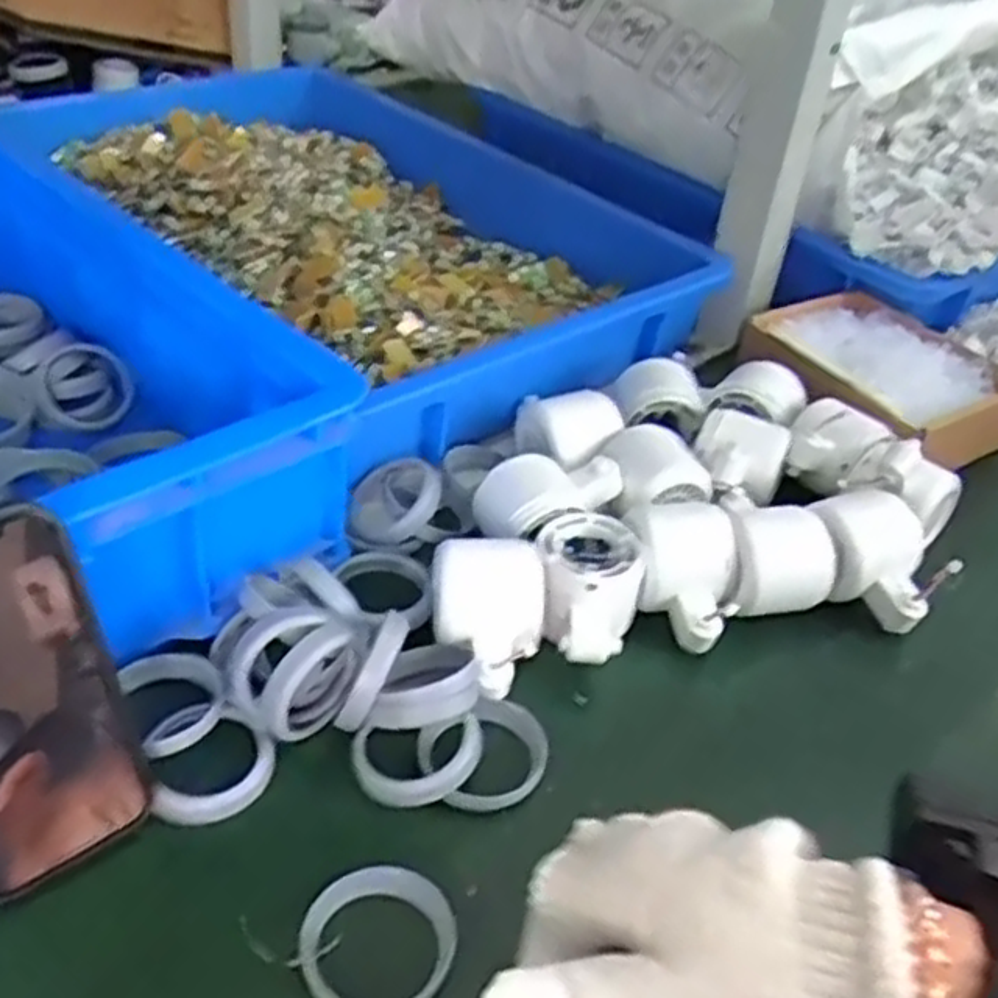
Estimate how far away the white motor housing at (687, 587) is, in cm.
54.2
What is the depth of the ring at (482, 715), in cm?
46.5
